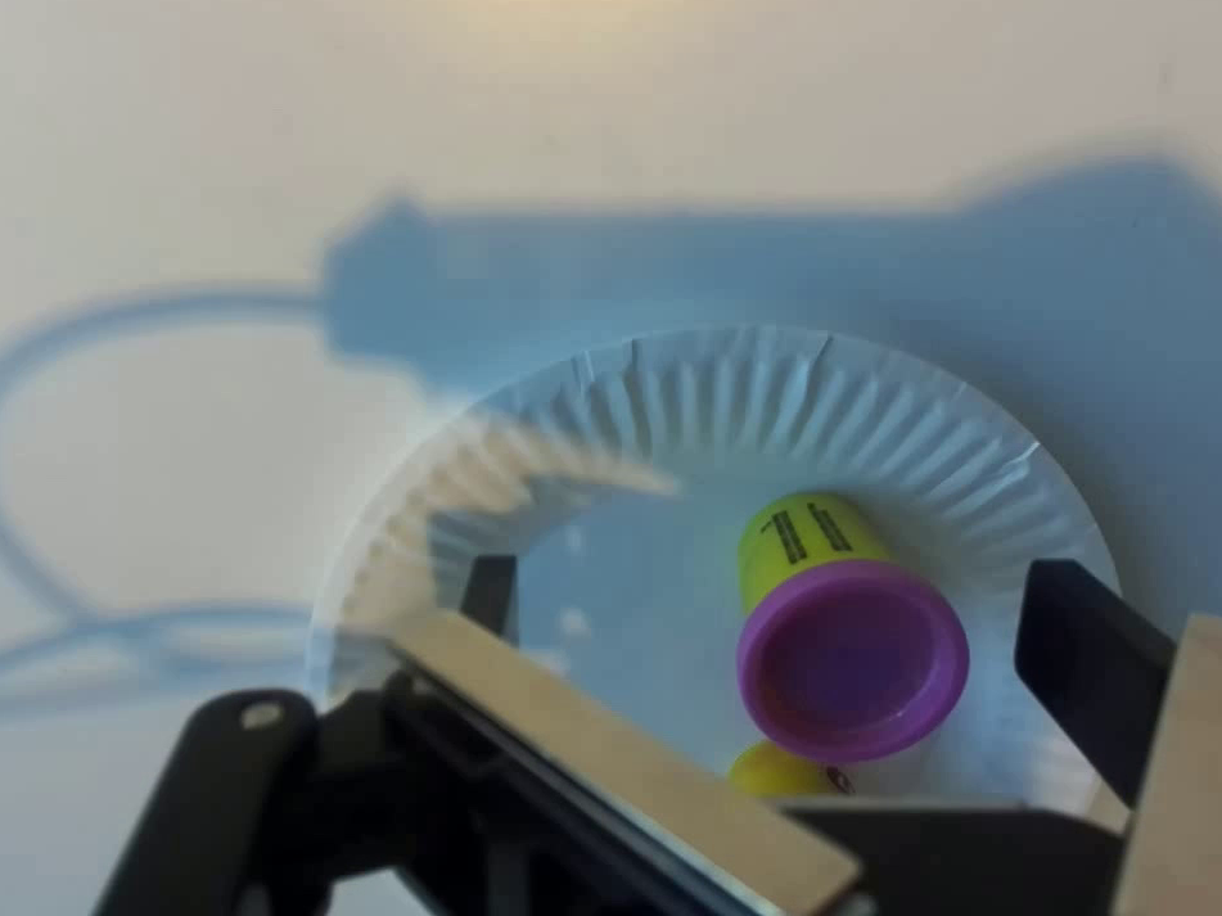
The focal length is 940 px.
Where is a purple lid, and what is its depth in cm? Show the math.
Location: (852, 660)
Edge pixels: (739, 680), (966, 641)
Size in the image = √((966 - 739)² + (680 - 641)²) = 230 px
Actual size ≈ 5.0 cm
Depth = focal length × actual size / size in the image = 940 × 5.0 / 230 = 20.4 cm
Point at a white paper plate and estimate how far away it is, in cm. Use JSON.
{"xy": [733, 389], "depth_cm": 22.8}
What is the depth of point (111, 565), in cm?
26.3
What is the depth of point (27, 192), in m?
0.222
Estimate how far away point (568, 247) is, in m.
0.225
